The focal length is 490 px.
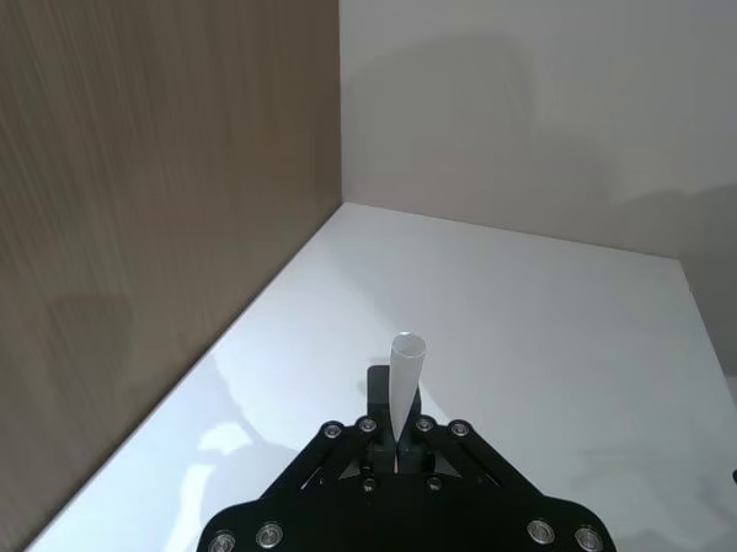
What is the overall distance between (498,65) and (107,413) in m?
0.566

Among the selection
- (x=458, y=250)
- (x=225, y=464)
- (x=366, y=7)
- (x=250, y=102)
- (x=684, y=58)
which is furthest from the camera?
(x=458, y=250)

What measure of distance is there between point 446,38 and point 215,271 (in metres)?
0.401

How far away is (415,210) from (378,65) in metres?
0.224

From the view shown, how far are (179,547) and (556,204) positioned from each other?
1.986ft

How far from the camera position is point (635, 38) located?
1.762 feet

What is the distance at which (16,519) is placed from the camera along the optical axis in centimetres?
31.4

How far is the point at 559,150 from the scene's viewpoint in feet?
2.097

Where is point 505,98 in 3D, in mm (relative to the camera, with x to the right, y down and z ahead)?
(177, -229, 621)

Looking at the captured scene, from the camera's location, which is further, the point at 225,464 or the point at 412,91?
the point at 412,91

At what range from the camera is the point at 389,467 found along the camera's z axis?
0.515ft

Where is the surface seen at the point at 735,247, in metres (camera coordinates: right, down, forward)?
(0.495, -0.038, 0.642)

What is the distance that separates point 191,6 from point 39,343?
274mm

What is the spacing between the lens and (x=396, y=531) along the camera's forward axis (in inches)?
4.95

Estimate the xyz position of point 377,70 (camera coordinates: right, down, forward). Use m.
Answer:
(0.012, -0.278, 0.652)

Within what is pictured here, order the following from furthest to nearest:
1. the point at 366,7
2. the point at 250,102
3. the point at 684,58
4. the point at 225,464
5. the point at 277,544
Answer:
the point at 366,7 > the point at 684,58 > the point at 250,102 > the point at 225,464 > the point at 277,544

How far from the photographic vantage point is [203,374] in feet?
1.581

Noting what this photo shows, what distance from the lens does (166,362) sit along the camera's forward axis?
0.432 m

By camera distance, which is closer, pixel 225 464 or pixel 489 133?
pixel 225 464

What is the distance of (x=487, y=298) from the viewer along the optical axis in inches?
23.51

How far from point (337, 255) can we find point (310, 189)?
97mm

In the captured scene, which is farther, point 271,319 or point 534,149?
point 534,149

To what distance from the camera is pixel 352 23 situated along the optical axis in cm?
62.5
